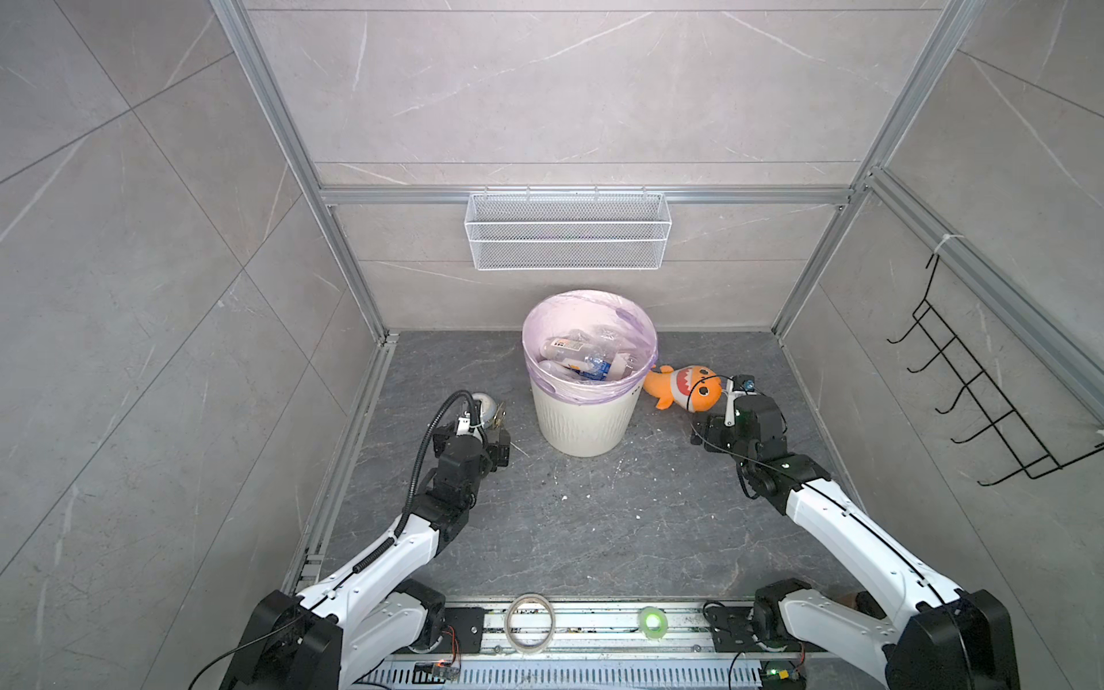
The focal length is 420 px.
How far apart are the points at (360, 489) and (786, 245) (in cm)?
116.5
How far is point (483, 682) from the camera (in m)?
0.709
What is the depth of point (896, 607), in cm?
43.7
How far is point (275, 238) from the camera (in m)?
0.815
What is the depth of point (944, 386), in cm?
75.6
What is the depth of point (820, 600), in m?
0.615
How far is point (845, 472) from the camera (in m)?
1.008
